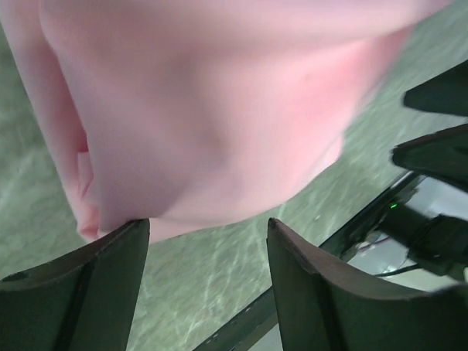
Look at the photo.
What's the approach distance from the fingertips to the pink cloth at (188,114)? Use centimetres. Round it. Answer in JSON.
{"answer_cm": 4}

